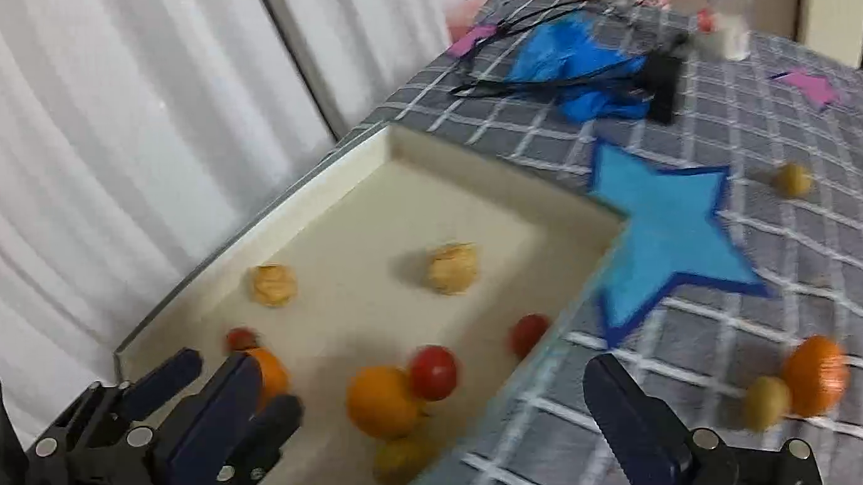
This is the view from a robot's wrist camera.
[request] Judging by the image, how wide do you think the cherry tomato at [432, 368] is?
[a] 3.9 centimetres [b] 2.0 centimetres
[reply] b
